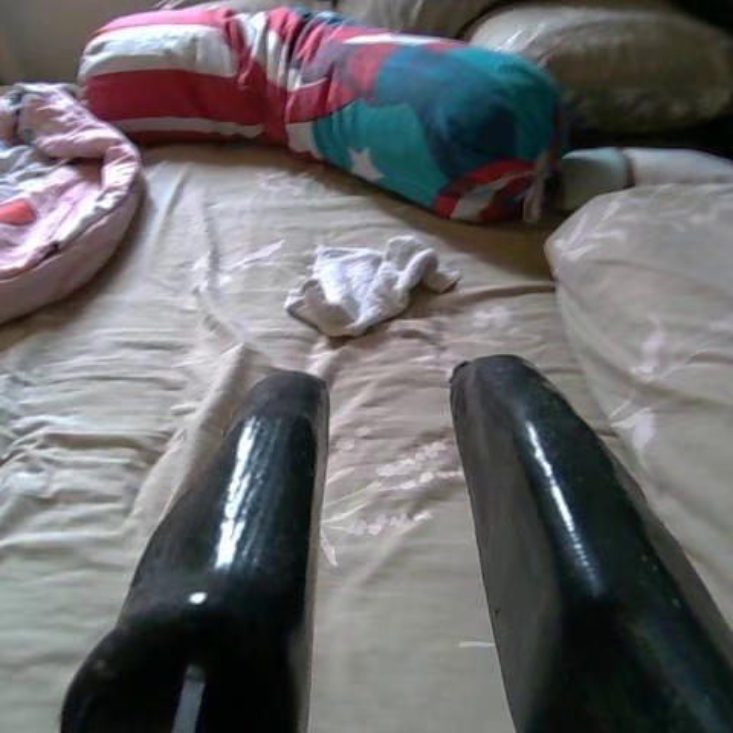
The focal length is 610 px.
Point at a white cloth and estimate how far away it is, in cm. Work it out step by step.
Pixel: (358, 289)
Edges: (294, 315), (429, 246)
Span in pixels = sqrt((429 - 294)^2 + (315 - 246)^2) = 152 px
True span: about 18.0 cm
Distance = focal length * true span / span in pixels = 610 * 18.0 / 152 = 72.2 cm
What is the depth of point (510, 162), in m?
0.739
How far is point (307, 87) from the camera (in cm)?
88.0
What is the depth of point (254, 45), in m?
0.942
